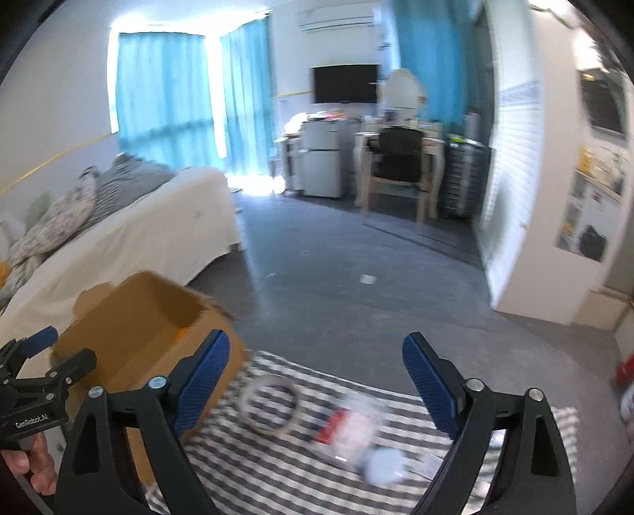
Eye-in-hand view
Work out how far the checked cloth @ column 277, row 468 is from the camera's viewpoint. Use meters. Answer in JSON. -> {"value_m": 0.216}
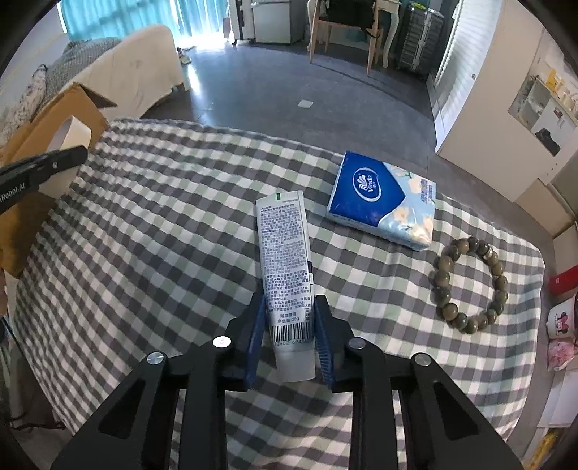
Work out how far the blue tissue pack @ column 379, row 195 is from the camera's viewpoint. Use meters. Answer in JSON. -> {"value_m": 0.133}
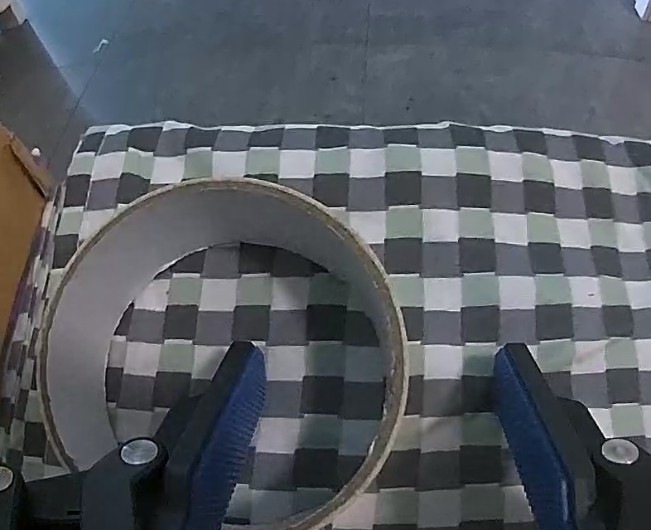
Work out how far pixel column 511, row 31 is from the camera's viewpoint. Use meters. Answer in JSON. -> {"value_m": 0.918}
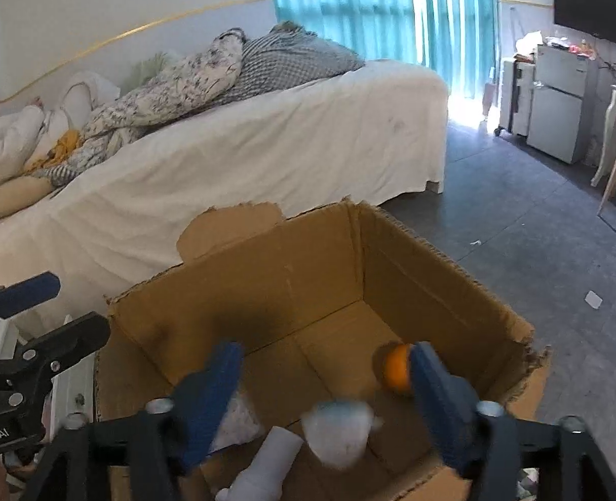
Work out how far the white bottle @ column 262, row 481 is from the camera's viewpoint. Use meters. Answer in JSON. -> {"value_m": 0.209}
